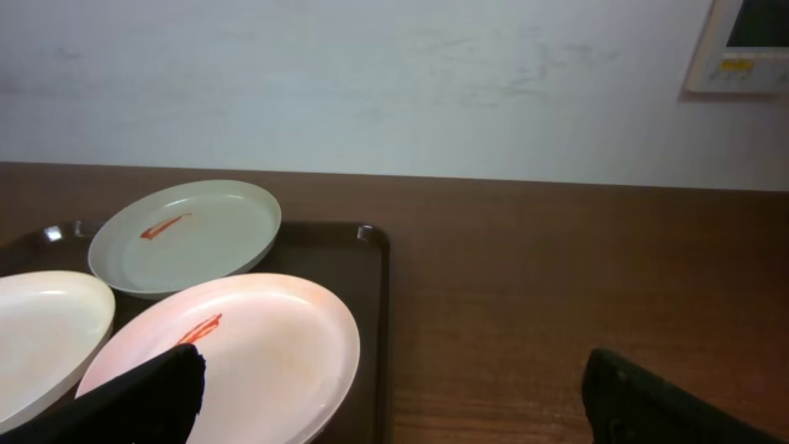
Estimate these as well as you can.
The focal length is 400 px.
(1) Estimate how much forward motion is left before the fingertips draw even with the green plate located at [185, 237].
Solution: 0.316m
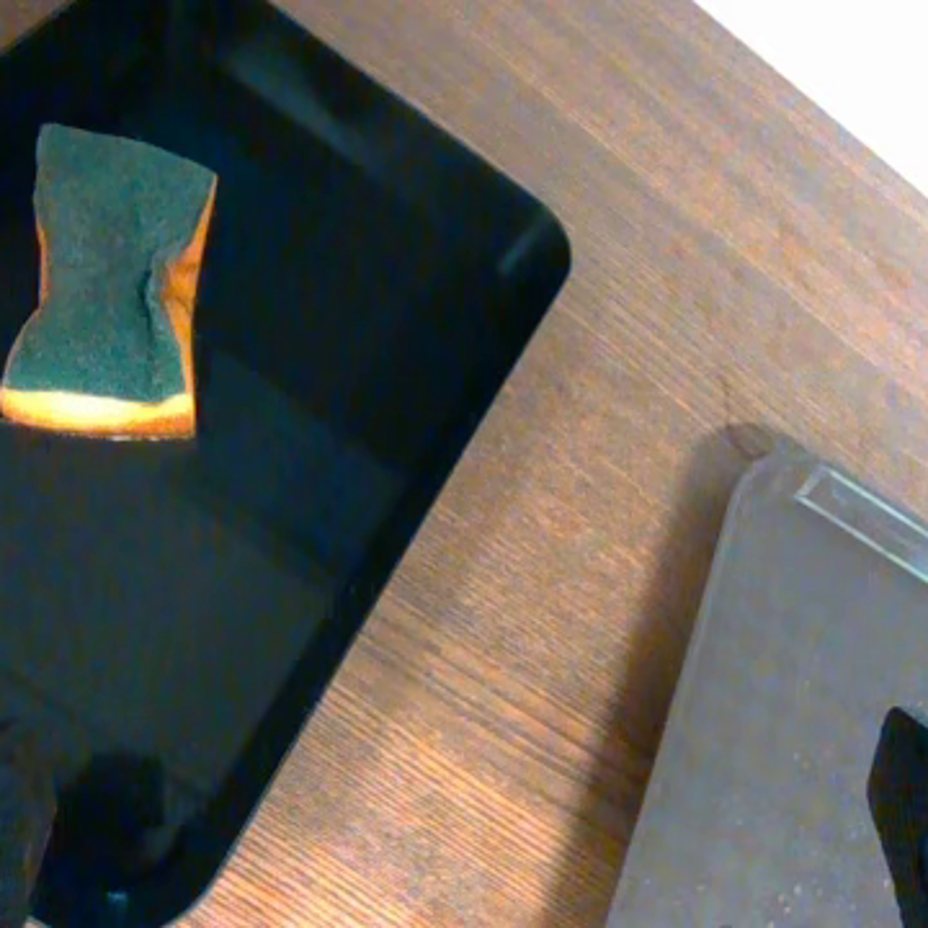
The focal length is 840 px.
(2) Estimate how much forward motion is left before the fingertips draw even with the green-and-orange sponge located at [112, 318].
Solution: 0.175m
